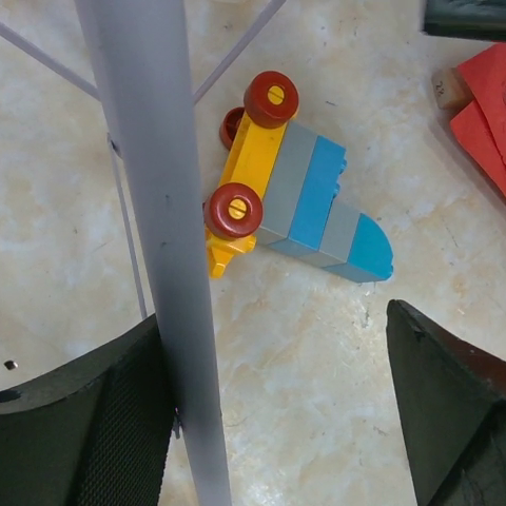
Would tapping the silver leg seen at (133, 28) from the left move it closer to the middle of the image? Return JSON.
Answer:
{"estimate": "yes"}
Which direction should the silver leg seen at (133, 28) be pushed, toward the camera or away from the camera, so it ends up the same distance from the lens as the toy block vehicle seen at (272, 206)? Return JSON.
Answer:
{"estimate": "away from the camera"}
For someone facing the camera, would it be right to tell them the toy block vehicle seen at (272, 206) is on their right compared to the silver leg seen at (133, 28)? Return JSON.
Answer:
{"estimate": "no"}
